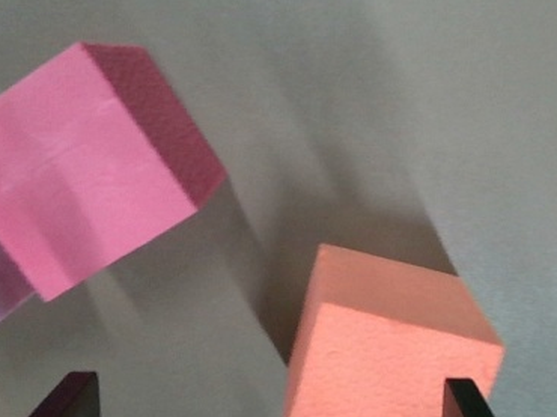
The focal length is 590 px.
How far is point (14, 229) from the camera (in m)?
0.18
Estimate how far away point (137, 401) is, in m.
0.26
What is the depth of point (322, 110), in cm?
22.8
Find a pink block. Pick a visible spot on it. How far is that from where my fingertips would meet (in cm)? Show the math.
Where the fingertips would meet: pixel (272, 407), depth ≈ 16.4 cm
Pink block: pixel (88, 158), depth ≈ 17.5 cm
Ahead = object depth − fingertip depth = 17.5 − 16.4 = 1.1 cm
Right of the fingertips ≈ -5.6 cm
Down from the fingertips ≈ -7.1 cm
Straight-line distance = √(ahead² + right² + down²) = √(1.1² + (-5.6)² + (-7.1)²) = 9.1 cm
